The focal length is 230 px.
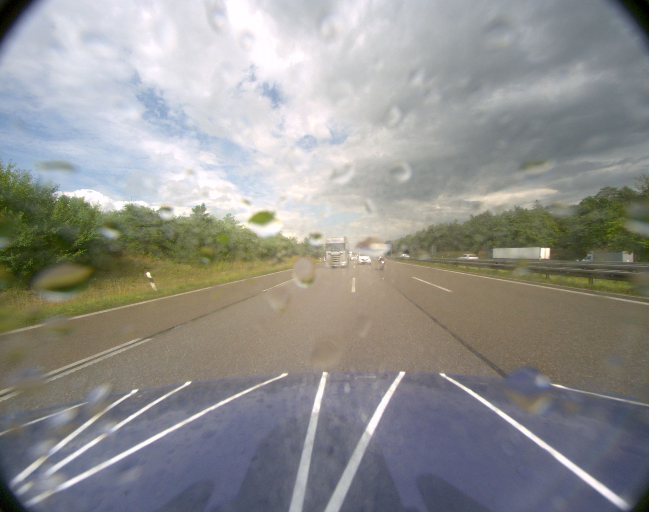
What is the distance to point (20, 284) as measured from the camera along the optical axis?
10105mm

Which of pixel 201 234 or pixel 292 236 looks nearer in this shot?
pixel 201 234

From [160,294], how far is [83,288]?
18.3 ft

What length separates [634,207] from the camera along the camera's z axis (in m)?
49.6

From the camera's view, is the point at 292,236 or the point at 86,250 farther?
the point at 292,236

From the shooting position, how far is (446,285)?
38.1 ft

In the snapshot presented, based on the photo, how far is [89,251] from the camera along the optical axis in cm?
1298

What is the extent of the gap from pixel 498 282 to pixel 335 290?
8493 mm

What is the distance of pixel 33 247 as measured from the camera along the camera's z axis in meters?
10.1

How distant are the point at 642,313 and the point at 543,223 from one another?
7708 centimetres

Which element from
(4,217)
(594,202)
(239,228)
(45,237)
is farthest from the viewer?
(594,202)

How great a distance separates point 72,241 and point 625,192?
109 metres

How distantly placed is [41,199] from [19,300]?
4.95 metres

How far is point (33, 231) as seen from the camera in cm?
1004

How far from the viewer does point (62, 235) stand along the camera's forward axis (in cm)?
1117

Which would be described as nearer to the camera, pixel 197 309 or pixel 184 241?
pixel 197 309

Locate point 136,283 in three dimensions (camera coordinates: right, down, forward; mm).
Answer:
(-12188, 1579, 14684)

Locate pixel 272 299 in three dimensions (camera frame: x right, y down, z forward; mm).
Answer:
(-2127, 1605, 9007)

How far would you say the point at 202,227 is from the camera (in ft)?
85.8

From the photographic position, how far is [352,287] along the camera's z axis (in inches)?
454

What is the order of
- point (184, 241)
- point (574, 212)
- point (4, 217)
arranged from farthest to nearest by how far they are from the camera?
point (574, 212) > point (184, 241) > point (4, 217)

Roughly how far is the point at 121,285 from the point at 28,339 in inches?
406

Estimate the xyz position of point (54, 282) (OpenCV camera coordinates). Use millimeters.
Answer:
(-13405, 1186, 11277)
